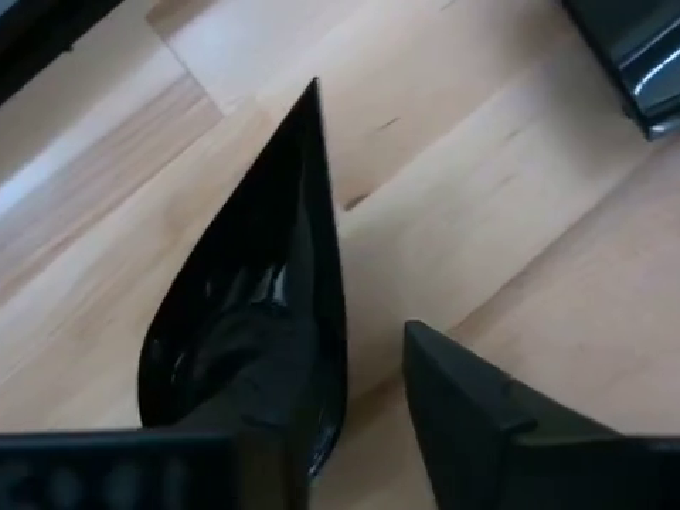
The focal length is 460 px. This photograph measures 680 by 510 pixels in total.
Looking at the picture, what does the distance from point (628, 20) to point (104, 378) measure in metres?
0.152

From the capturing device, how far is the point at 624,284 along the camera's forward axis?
10.6 centimetres

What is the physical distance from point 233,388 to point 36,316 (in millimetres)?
87

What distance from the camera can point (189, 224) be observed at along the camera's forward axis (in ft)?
0.398

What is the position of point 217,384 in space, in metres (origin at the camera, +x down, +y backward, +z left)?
(0.029, -0.101, 0.027)

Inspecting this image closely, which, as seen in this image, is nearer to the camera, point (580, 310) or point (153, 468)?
point (153, 468)

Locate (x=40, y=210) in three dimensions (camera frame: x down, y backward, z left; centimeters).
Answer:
(-1.3, -12.8, 8.6)

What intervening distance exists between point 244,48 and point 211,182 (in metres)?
0.039

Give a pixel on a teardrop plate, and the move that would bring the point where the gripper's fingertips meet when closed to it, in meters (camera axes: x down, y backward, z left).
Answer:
(257, 319), offset (-0.006, 0.009, 0.024)

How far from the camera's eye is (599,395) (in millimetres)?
103

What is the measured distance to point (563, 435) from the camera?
59 millimetres

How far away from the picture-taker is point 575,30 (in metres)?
0.115

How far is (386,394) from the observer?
10.9cm

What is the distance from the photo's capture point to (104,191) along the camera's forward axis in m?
0.126

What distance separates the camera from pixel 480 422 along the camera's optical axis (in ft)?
0.217

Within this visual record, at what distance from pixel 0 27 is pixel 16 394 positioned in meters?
0.102

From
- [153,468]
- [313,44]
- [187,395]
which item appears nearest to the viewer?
[153,468]
